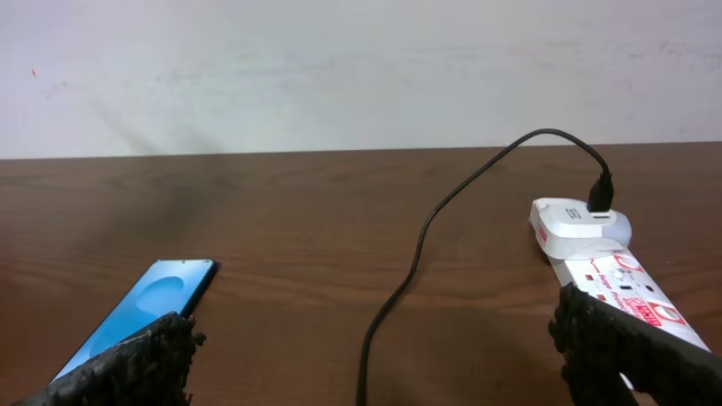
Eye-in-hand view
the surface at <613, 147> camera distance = 55 cm
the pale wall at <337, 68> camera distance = 56 cm
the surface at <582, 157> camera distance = 53 cm
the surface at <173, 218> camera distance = 48 cm
